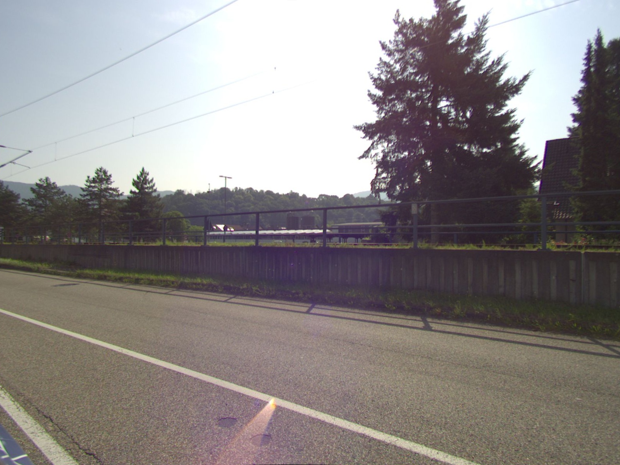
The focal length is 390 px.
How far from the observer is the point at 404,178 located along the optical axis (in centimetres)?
2356

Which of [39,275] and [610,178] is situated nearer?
[39,275]

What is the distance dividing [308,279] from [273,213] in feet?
7.21

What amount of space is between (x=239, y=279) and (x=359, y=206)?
407cm

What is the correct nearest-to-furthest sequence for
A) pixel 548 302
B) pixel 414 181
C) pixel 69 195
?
1. pixel 548 302
2. pixel 414 181
3. pixel 69 195

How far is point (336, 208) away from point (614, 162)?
73.8ft

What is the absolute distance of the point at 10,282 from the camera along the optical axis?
13468mm

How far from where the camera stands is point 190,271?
1256cm

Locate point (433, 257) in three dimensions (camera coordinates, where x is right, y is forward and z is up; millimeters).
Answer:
(2524, 8037, -498)

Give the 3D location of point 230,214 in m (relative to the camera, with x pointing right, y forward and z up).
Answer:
(-2.43, 11.74, 0.55)

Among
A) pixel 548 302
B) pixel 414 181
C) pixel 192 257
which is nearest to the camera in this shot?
pixel 548 302

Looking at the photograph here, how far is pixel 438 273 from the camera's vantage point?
26.1 ft

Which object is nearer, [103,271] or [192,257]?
[192,257]

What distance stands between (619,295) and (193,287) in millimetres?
9266

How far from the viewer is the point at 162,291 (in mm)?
10615

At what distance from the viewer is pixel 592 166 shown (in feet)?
80.8

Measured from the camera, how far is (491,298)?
722cm

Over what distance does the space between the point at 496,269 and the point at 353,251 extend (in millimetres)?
3040

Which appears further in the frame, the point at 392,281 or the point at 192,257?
the point at 192,257

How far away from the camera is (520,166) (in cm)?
2190

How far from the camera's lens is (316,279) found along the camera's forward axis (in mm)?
9666

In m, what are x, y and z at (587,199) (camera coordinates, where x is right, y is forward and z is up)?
(17.08, 24.52, 1.96)

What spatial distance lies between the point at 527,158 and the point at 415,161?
6.53 m
